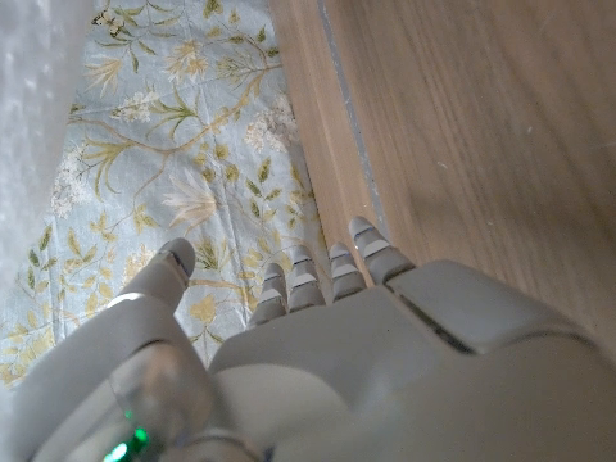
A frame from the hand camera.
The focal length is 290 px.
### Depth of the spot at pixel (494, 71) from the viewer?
I'd estimate 14.2 centimetres.

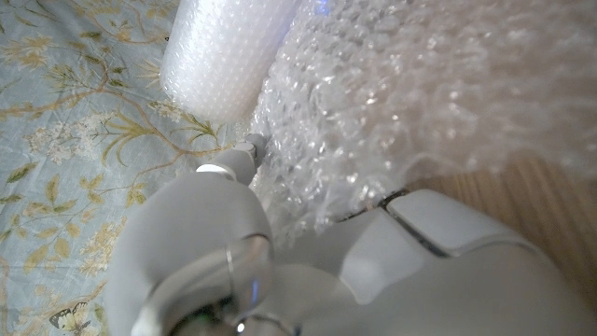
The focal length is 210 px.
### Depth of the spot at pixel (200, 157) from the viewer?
I'd estimate 54.5 centimetres.

